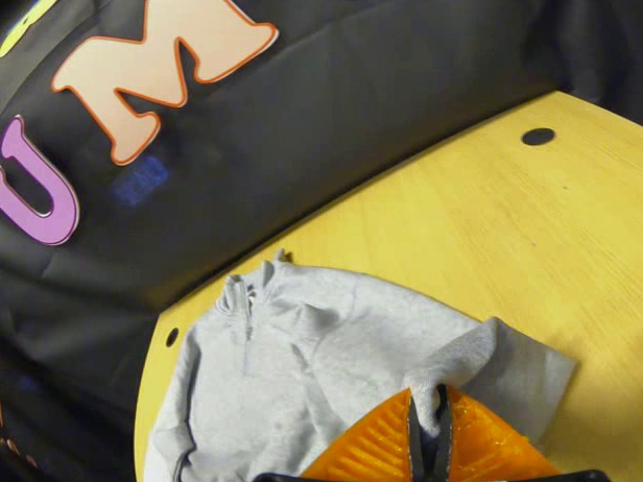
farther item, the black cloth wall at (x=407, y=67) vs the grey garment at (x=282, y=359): The black cloth wall
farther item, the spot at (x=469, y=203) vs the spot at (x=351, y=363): The spot at (x=469, y=203)
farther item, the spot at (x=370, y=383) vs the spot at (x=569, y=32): The spot at (x=569, y=32)
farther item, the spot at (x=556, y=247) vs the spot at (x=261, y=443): The spot at (x=261, y=443)
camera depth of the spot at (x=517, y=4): 38 cm
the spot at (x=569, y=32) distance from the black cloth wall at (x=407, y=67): 35 cm
